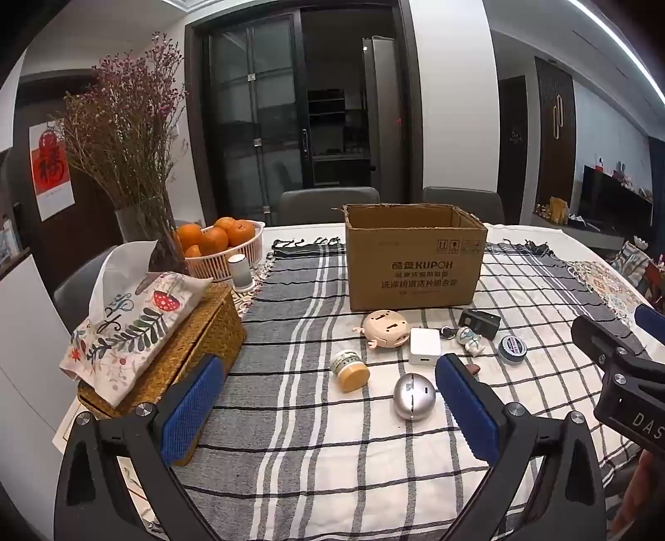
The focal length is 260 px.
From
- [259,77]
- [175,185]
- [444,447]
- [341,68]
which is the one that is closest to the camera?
[444,447]

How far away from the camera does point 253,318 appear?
1.459 ft

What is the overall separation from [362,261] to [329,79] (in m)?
2.52

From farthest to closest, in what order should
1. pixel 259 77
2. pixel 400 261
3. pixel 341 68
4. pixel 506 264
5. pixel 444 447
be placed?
pixel 341 68, pixel 259 77, pixel 506 264, pixel 400 261, pixel 444 447

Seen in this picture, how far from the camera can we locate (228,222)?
589 millimetres

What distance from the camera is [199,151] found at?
149.0 cm

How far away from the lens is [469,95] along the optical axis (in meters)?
1.15

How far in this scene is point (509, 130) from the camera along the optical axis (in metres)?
2.34

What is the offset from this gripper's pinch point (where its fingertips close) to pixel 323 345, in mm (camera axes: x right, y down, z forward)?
(-9, 60, 251)

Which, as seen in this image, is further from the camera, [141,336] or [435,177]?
[435,177]

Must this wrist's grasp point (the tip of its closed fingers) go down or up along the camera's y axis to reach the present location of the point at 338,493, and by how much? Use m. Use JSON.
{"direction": "down", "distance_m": 0.175}

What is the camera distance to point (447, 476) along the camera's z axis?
18.8cm

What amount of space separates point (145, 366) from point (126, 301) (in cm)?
8.3

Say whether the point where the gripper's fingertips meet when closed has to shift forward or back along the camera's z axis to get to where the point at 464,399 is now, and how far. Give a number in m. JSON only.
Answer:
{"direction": "back", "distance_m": 0.050}

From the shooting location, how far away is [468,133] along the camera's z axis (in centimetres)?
129.8

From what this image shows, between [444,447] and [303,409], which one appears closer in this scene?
[444,447]

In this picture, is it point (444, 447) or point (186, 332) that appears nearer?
point (444, 447)

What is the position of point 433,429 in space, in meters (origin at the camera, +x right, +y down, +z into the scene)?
(0.120, 0.169, 0.243)

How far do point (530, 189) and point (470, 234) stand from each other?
301.8cm

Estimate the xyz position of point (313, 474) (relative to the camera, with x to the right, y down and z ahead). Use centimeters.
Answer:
(-1.7, 19.9, 21.2)

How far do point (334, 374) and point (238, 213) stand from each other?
180.9 centimetres

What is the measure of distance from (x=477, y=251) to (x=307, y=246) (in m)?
0.46

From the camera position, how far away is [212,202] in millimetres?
1736

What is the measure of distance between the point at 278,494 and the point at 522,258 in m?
0.77

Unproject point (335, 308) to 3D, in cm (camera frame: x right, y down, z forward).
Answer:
(1.0, 4.5, 45.7)

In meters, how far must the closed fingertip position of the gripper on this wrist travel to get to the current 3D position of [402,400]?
0.18

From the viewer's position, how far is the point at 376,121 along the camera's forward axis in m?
1.53
